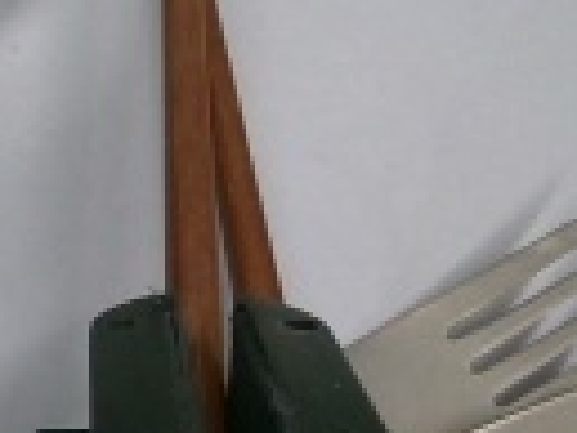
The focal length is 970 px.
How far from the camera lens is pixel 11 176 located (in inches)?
5.74

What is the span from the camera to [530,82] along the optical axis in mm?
186

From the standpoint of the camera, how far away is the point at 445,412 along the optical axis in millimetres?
138

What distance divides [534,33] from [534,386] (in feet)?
0.24

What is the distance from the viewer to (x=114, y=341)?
0.09m

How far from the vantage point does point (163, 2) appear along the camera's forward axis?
167 millimetres

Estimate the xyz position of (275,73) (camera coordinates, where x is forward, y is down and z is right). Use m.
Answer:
(0.171, -0.024, -0.003)

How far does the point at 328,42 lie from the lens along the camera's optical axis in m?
0.18

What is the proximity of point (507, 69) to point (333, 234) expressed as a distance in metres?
0.05

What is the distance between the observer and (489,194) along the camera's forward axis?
169 millimetres

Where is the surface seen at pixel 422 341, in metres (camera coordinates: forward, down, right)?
(0.146, 0.019, 0.019)

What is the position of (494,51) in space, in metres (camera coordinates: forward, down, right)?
(0.188, -0.029, 0.036)

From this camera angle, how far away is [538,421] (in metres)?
0.14

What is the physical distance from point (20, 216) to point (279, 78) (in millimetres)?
53

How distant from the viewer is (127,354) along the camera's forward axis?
0.09 m

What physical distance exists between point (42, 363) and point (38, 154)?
3.6cm
